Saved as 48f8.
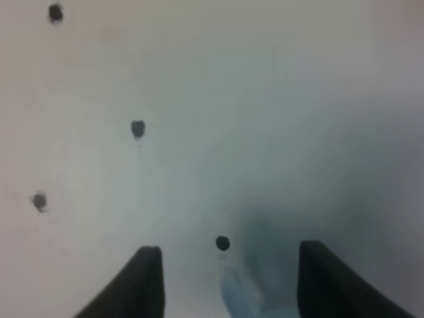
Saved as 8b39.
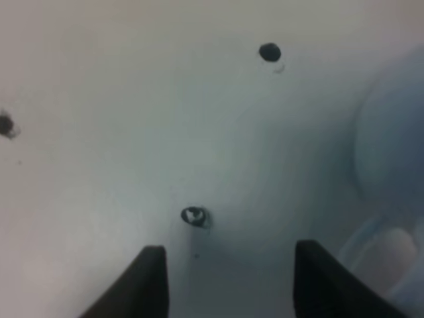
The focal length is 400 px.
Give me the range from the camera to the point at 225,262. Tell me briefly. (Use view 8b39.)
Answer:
Around 158 mm.
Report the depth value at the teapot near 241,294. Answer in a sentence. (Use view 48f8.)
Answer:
It's 239 mm away.
